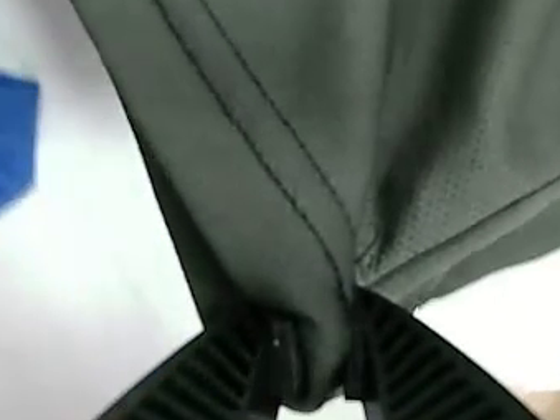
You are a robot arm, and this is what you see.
relative depth the spot at 18,73 wrt the spot at 245,410: 2.9 inches.
the spot at 116,313 depth value: 8.4 inches.
the spot at 83,273 range from camera: 8.1 inches.
range delta the spot at 94,189 minus the spot at 251,405: 3.4 inches.
the spot at 47,415 depth: 9.2 inches.
est. distance the spot at 47,415 to the spot at 83,273: 2.2 inches.
point-to-point distance the spot at 245,410–the spot at 116,313: 4.6 inches.
3D dist the spot at 251,405 to the spot at 94,189: 4.0 inches.
